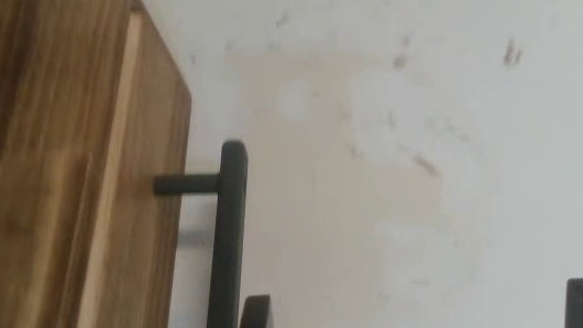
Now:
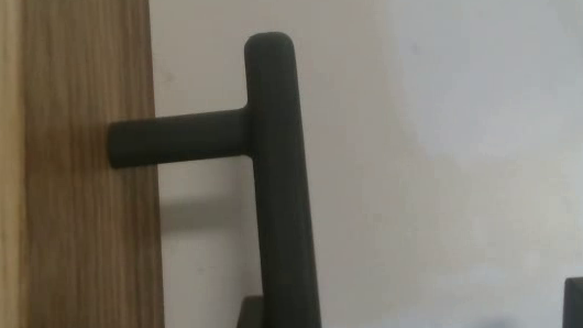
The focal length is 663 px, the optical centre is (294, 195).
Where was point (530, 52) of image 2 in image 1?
out of view
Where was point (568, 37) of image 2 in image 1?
out of view
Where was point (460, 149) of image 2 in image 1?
out of view
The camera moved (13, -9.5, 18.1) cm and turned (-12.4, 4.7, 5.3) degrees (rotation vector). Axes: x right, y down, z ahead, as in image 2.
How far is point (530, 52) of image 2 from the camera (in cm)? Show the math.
In image 1: out of view, so can't triangulate
Estimated depth ~ 25.7 cm
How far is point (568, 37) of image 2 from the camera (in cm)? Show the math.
In image 1: out of view, so can't triangulate
Estimated depth ~ 25.7 cm
